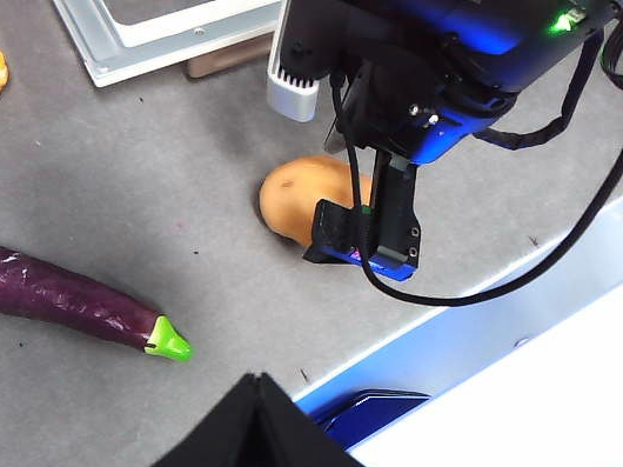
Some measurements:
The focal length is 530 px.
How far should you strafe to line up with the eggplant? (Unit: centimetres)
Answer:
left: 12.1 cm
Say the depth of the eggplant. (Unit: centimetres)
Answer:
31.9 cm
